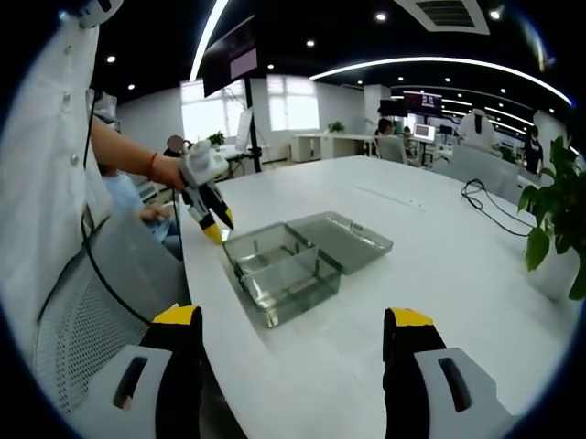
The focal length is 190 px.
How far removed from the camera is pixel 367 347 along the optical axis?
169 millimetres

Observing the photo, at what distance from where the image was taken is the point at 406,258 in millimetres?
293

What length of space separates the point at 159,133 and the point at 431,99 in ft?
18.093

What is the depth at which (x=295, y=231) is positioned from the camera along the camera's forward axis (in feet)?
1.054

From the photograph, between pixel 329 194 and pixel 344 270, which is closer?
pixel 344 270

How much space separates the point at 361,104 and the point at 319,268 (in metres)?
7.364

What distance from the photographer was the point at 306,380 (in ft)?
0.474

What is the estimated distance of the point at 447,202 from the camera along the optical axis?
0.488 m

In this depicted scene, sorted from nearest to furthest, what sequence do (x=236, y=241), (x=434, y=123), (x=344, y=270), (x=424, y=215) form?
(x=344, y=270) → (x=236, y=241) → (x=424, y=215) → (x=434, y=123)

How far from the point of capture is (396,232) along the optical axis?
14.45 inches

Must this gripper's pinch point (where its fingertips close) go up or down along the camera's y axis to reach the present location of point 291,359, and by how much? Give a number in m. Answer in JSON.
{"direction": "down", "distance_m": 0.082}

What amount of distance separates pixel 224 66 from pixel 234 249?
1.065 m

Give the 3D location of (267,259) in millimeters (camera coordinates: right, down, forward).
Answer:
(-44, 61, 325)

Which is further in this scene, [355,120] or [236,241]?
[355,120]

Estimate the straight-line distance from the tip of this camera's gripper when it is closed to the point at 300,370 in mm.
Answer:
93

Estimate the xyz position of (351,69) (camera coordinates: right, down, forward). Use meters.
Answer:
(1.625, -4.337, 4.007)

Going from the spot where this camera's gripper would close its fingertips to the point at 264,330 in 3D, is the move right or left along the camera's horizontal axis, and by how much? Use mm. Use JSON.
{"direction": "left", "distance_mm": 39}

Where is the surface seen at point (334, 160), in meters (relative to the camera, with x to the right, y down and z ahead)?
(0.246, -0.378, 1.100)

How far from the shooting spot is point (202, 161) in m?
0.289

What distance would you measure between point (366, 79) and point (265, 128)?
11.584ft

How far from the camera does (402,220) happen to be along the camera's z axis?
40.8 cm

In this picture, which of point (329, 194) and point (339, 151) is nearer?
point (329, 194)

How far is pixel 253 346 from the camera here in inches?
7.27

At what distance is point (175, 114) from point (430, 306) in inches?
214.18

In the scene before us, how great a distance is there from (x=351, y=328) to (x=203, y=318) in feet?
0.621

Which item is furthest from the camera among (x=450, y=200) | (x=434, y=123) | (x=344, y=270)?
(x=434, y=123)

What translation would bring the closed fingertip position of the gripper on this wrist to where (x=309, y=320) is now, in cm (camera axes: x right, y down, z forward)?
(1.6, 5.6, 8.9)
